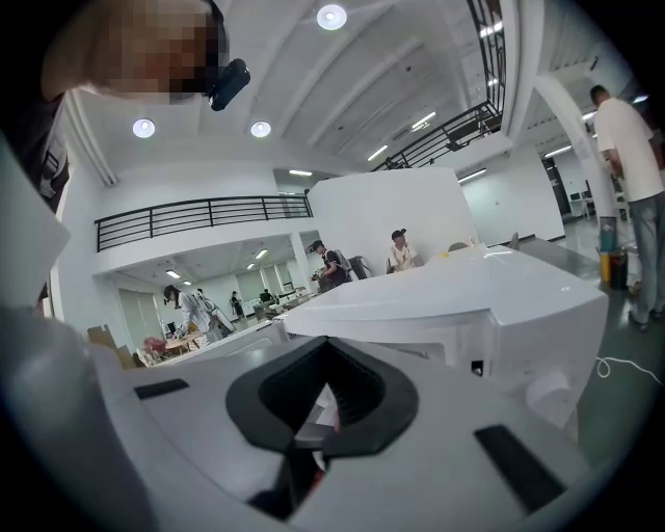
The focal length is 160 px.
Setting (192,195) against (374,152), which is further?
(374,152)

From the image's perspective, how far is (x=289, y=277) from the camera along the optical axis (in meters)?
6.149

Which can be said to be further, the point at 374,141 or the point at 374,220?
the point at 374,141

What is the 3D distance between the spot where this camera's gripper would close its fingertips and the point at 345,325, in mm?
94

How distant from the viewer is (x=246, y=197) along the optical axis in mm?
3858

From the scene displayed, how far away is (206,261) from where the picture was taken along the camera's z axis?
396.0cm

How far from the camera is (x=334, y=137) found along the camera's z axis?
4.930m

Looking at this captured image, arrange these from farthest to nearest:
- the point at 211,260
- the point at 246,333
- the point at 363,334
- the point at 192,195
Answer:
the point at 211,260, the point at 192,195, the point at 246,333, the point at 363,334

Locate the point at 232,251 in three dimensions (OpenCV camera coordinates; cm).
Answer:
(-282.2, -31.1, 406.0)

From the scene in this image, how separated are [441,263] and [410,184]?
9.837 feet

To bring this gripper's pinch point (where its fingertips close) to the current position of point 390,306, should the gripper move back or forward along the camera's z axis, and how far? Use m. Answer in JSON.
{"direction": "forward", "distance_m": 0.077}

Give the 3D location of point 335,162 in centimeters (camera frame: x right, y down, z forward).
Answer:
(17.2, -412.0, 580.8)

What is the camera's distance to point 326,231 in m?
4.364

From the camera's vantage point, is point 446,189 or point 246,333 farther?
point 446,189

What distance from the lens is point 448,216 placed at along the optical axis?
2234mm

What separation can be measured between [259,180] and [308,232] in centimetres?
219.2

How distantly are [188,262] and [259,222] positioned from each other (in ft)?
7.822

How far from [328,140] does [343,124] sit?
0.842 metres

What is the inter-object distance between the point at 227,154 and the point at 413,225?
17.592 ft

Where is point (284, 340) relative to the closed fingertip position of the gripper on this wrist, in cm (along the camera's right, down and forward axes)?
(-9.1, 10.9, 19.6)

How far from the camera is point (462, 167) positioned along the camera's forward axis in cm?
277.0

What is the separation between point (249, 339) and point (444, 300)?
31.3 cm

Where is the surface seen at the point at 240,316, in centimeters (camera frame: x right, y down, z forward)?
(-355.9, 211.4, 551.9)

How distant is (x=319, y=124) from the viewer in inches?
169.92

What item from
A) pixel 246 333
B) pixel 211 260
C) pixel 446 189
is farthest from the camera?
pixel 211 260

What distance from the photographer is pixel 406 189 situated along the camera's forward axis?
8.738ft

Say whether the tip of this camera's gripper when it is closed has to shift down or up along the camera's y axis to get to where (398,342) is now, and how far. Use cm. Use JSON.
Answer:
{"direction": "down", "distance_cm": 3.1}
